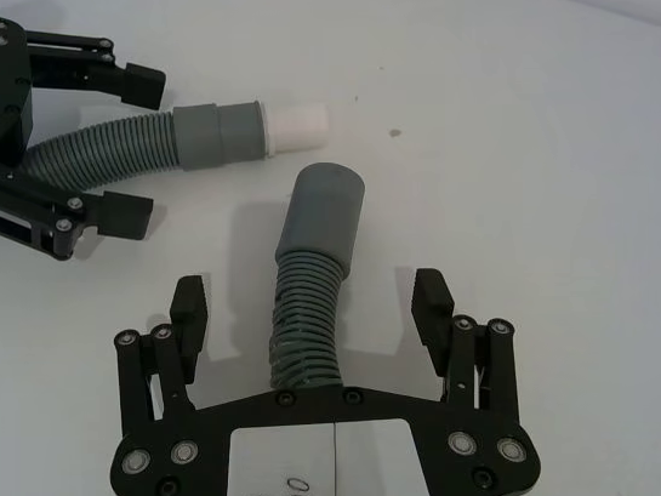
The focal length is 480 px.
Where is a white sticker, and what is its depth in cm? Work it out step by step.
Location: (347, 475)
Opposite edges: (229, 475), (422, 475)
Size in the image = 422 − 229 = 193 px
Real size ≈ 3.9 cm
Distance from the camera = focal length × real size / size in the image = 480 × 3.9 / 193 = 9.7 cm
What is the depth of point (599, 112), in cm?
21.0
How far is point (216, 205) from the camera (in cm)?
19.1
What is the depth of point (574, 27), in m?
0.24
